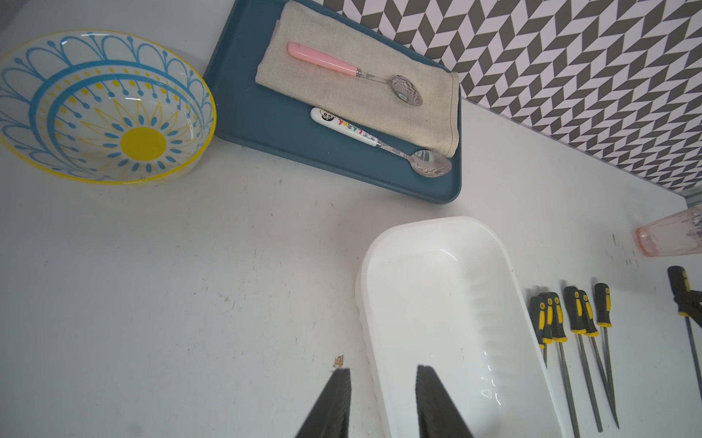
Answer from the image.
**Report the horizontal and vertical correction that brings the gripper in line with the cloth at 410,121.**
Right by 0.064 m, then up by 0.061 m

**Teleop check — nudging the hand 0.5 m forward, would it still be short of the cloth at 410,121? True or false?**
False

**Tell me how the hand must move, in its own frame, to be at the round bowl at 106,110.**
Left by 0.241 m, then up by 0.079 m, then forward by 0.189 m

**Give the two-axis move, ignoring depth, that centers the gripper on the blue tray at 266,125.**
Left by 0.116 m, then up by 0.062 m

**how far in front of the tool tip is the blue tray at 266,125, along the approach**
0.245 m

